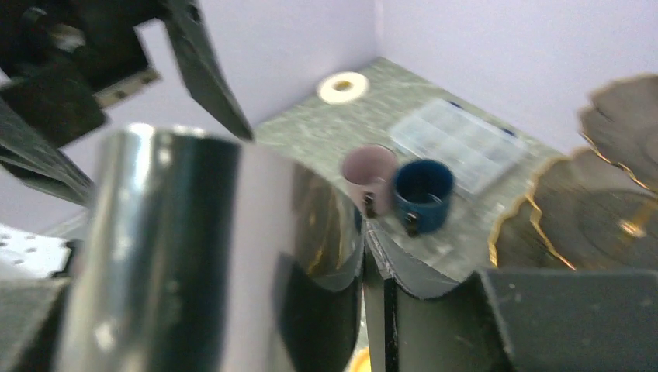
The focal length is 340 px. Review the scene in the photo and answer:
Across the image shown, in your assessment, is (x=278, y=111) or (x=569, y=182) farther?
(x=278, y=111)

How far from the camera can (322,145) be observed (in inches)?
28.01

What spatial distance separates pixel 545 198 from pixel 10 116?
44.8 cm

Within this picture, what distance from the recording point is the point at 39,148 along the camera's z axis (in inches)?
6.22

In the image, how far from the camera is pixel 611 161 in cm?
26.1

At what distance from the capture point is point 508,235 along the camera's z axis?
1.543 ft

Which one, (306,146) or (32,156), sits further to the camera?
(306,146)

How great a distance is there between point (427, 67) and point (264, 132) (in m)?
0.405

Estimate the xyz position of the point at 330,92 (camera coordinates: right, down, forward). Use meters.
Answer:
(-0.010, -0.223, 0.817)

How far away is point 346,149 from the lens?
2.263 feet

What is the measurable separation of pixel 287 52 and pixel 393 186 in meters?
0.448

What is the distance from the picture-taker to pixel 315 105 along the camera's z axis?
80.9 cm

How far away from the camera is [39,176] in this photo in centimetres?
19.1

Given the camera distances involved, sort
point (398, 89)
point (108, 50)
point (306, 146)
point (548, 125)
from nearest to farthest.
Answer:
point (108, 50) → point (548, 125) → point (306, 146) → point (398, 89)

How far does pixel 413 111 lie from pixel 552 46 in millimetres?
274

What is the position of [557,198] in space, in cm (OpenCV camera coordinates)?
(25.4, 1.6, 38.1)

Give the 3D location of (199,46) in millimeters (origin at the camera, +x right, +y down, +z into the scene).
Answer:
(-81, -83, 201)

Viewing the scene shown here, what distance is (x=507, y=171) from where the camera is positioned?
1.880 feet

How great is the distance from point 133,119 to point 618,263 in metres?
0.781

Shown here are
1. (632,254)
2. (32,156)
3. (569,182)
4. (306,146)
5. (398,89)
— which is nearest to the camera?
(32,156)

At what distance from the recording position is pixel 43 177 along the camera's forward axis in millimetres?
191

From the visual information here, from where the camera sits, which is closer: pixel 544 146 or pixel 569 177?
pixel 569 177

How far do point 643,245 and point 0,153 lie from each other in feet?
1.702
